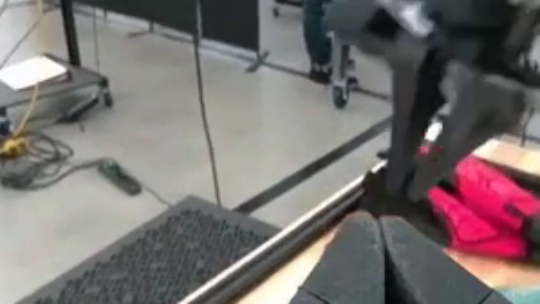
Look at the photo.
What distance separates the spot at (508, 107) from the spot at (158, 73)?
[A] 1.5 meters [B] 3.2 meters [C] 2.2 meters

B

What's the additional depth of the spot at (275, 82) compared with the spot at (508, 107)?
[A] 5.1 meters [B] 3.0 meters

B

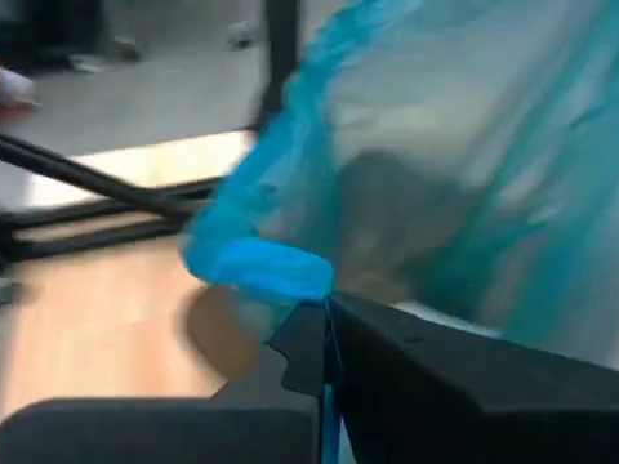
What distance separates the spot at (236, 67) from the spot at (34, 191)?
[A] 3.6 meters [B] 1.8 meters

B

